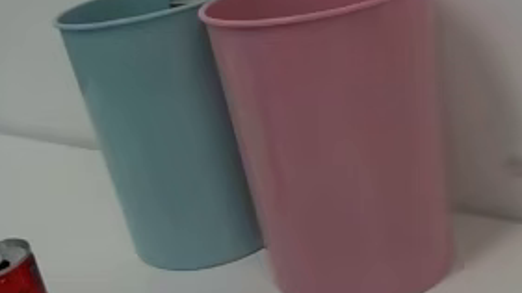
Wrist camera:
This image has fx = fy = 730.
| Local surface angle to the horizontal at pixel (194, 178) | 89 deg |
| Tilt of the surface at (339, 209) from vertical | 1 deg |
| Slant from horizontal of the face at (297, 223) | 88 deg |
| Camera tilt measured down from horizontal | 21 deg |
